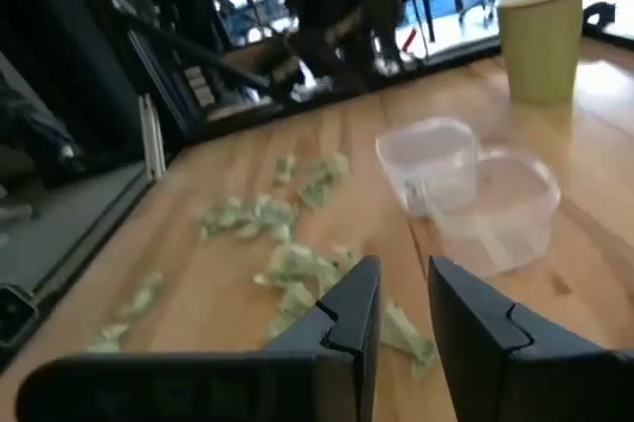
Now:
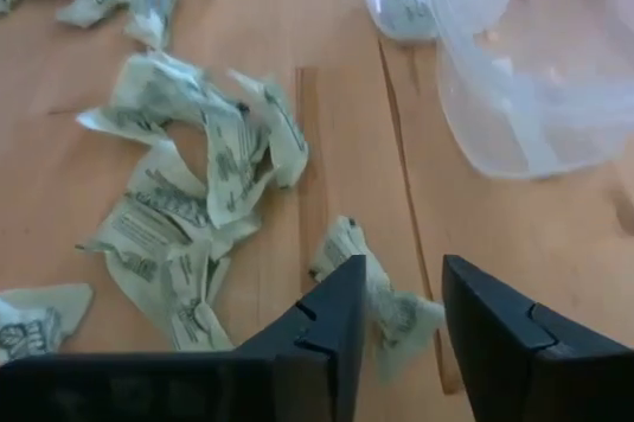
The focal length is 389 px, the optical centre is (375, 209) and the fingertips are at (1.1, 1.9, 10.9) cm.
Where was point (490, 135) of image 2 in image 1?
[471, 253]
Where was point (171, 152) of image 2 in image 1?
[301, 287]
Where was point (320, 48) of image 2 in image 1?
[376, 227]
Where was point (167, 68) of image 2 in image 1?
[296, 250]
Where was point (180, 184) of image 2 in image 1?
[306, 302]
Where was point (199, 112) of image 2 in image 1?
[313, 268]
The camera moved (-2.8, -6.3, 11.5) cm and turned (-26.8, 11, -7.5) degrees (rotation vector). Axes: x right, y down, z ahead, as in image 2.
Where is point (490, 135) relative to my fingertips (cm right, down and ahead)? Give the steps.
Same point in image 1: (471, 253)
Lens distortion: small
Without the rotation = (471, 253) rotated by (26.8, -11, 7.5) degrees = (402, 74)
Shift in x = 402 - 490 = -88 px
Pixels from centre = 402 - 375 = 27 px
Depth = (focal length * move right - pixels from centre * move ahead) / shift = (389 * (-2.8) - 27 * 11.5) / (-88) = (-1089.2 - 310.5) / (-88) = -1399.7 / (-88) = 15.9 cm
Right of the camera = (x - centre x) * depth / focal length = (490 - 375) * 15.9 / 389 = 4.7 cm
Down from the camera = (y - centre y) * depth / focal length = (135 - 209) * 15.9 / 389 = -3.0 cm
From the fingertips = (right, down, depth) - fingertips = (4.7, -3.0, 15.9) - (1.1, 1.9, 10.9) = (3.6, -4.9, 5.0) cm
Is that point where the fingertips would close? no
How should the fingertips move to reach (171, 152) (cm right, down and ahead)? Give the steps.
Same point in image 1: (301, 287)
Lens distortion: small
Without the rotation = (301, 287) rotated by (26.8, -11, 7.5) degrees = (218, 84)
Shift in y = 84 - 152 = -68 px
Pixels from centre = 84 - 209 = -125 px
Depth = (focal length * move down - pixels from centre * move ahead) / shift = (389 * (-6.3) - (-125) * 11.5) / (-68) = (-2450.7 - (-1437.5)) / (-68) = -1013.2 / (-68) = 14.9 cm
Right of the camera = (x - centre x) * depth / focal length = (171 - 375) * 14.9 / 389 = -7.8 cm
Down from the camera = (y - centre y) * depth / focal length = (152 - 209) * 14.9 / 389 = -2.2 cm
From the fingertips = (right, down, depth) - fingertips = (-7.8, -2.2, 14.9) - (1.1, 1.9, 10.9) = (-8.9, -4.1, 4.0) cm
Is that point where the fingertips would close? no
